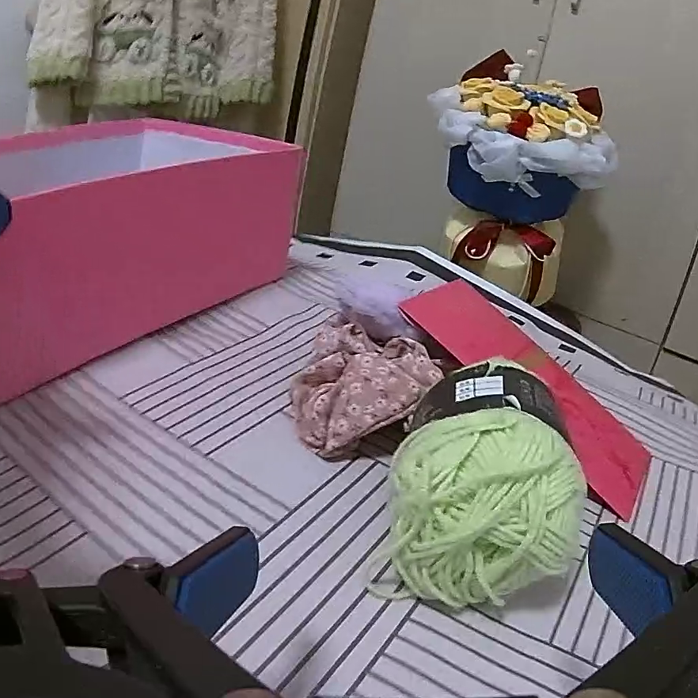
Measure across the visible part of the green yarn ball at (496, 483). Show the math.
Actual span ≈ 7.4 cm
Opposite edges: (390, 485), (585, 483)
Apparent span = sqrt((585 - 390)^2 + (485 - 483)^2) = 195 px
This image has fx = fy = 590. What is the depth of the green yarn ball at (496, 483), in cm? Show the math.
Distance from the camera = focal length * actual span / apparent span = 590 * 7.4 / 195 = 22.4 cm
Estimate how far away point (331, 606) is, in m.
0.219
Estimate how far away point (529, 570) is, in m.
0.211
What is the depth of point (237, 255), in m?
0.405
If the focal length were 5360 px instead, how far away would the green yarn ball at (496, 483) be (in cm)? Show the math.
Distance from the camera = focal length * actual span / apparent span = 5360 * 7.4 / 195 = 203.4 cm
